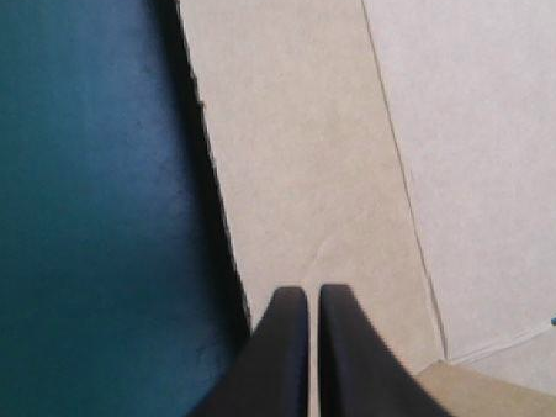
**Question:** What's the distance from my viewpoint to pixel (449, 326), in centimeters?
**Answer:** 28 centimeters or so.

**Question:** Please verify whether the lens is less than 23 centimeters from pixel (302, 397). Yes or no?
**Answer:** Yes

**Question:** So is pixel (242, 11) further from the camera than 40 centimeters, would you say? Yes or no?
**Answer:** No

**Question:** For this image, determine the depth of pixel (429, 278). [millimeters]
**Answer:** Around 281 millimeters.

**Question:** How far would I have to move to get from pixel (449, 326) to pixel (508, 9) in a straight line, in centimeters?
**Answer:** Best guess: 16 centimeters.

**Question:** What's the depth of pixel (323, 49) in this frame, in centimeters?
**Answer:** Approximately 27 centimeters.

